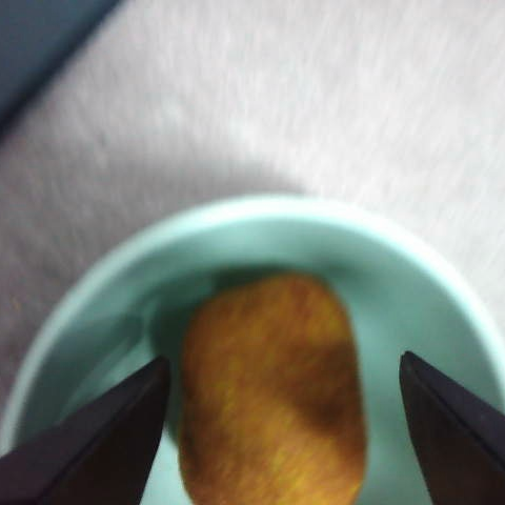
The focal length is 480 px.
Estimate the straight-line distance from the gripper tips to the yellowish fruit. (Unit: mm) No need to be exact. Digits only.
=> 7
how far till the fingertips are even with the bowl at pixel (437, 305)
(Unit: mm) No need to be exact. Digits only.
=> 9
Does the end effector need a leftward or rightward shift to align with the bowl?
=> right
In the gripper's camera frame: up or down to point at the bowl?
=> up
